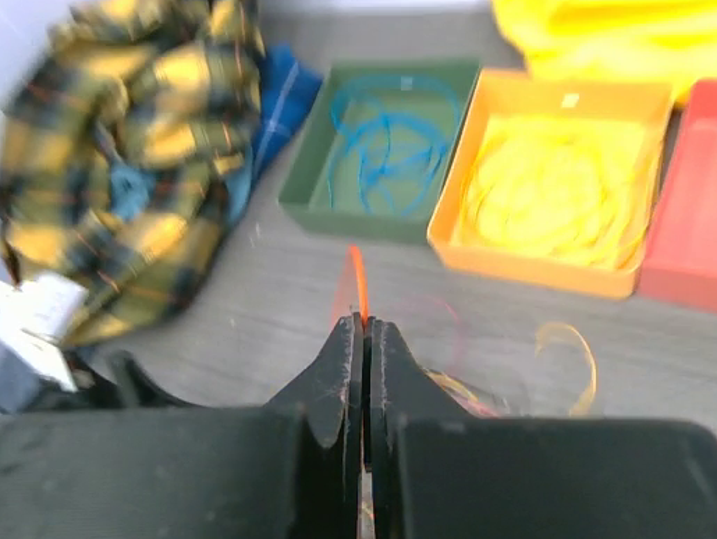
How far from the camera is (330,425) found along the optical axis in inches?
2.96

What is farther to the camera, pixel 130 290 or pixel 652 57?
pixel 130 290

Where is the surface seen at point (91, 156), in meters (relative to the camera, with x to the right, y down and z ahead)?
(-0.310, -0.131, 0.642)

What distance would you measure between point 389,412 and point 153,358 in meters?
0.602

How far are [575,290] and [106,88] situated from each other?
0.527 meters

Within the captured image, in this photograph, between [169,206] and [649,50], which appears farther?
[169,206]

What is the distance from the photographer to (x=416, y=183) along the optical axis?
0.599 m

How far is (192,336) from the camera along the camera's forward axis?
0.622m

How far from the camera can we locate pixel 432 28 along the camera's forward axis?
2.310ft

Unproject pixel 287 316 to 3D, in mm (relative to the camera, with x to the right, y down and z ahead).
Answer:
(-75, 50, 586)

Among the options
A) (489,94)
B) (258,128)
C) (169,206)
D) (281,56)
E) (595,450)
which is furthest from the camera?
(281,56)

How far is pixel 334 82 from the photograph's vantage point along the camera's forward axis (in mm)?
650

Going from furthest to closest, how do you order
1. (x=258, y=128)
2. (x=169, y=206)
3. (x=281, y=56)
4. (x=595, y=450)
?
(x=281, y=56)
(x=258, y=128)
(x=169, y=206)
(x=595, y=450)

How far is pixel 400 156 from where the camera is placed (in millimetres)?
624

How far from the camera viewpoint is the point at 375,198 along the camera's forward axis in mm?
612

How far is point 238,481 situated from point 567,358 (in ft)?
1.547

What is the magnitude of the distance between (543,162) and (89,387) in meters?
0.452

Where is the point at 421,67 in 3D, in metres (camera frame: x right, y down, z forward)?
(0.070, -0.224, 0.600)

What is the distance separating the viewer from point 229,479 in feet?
0.105

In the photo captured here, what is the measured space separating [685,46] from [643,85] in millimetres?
59

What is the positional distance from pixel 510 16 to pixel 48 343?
0.537 metres

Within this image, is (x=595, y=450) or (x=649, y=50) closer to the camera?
(x=595, y=450)

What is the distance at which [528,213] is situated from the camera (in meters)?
0.532
